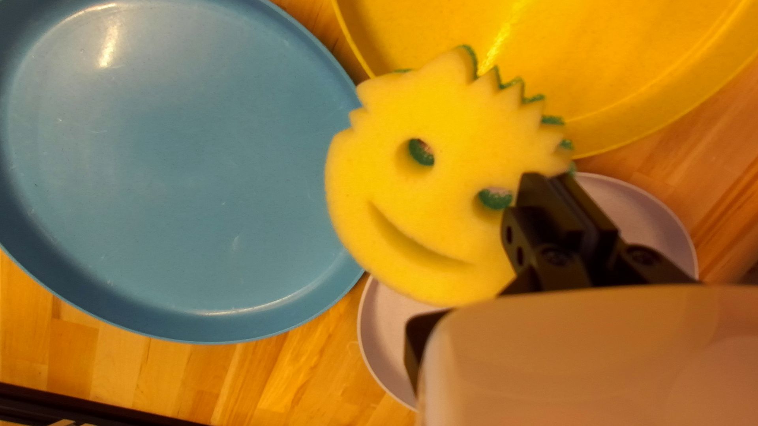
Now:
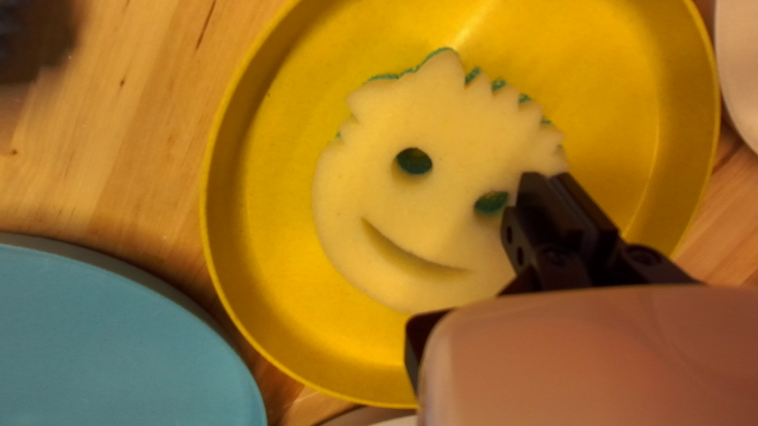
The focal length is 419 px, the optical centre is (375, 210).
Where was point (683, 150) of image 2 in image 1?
out of view
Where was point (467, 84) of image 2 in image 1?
moved
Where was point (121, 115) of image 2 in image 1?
out of view
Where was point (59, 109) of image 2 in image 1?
out of view
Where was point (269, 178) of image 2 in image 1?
out of view
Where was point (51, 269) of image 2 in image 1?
[198, 16]
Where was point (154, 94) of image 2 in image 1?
out of view
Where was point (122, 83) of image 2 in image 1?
out of view
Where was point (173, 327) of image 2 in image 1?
[297, 81]
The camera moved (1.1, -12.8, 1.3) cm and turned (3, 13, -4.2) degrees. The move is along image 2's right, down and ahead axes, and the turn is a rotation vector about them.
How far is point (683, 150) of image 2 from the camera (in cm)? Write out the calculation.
Same point in image 1: out of view, so can't triangulate
Depth ≈ 21.7 cm
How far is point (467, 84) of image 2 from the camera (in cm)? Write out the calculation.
Same point in image 1: it moved, so can't triangulate
Depth ≈ 14.3 cm
